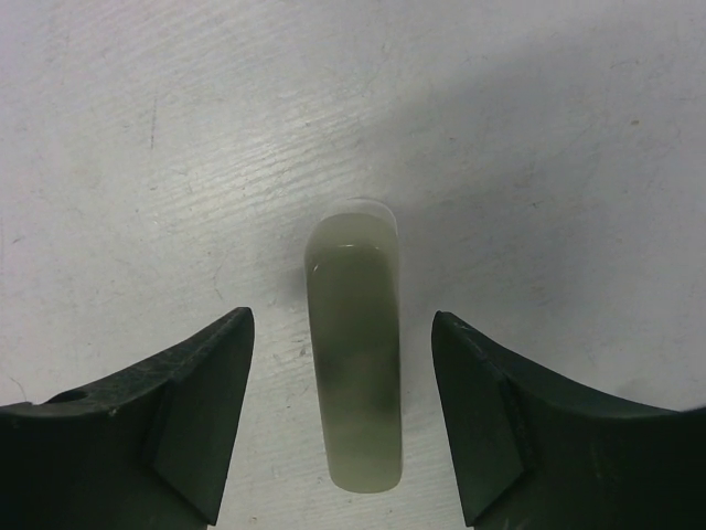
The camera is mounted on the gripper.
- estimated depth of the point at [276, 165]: 167 mm
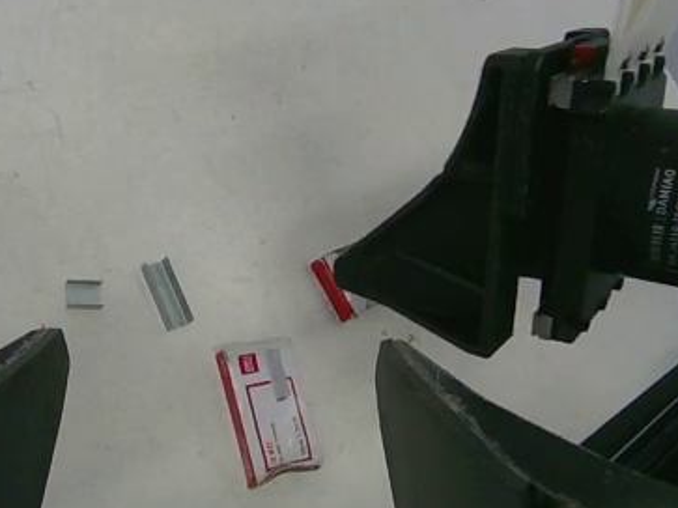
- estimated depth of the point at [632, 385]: 522 mm
